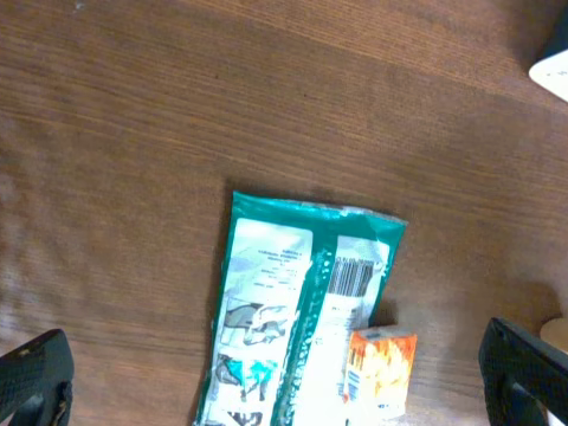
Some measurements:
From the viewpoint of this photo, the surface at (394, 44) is 30.1 centimeters away.
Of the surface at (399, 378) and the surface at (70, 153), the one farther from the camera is the surface at (399, 378).
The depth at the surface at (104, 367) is 30.6 centimeters.
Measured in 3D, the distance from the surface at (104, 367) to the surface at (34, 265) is 9.9 centimeters.
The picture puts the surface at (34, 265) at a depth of 28.4 centimeters.
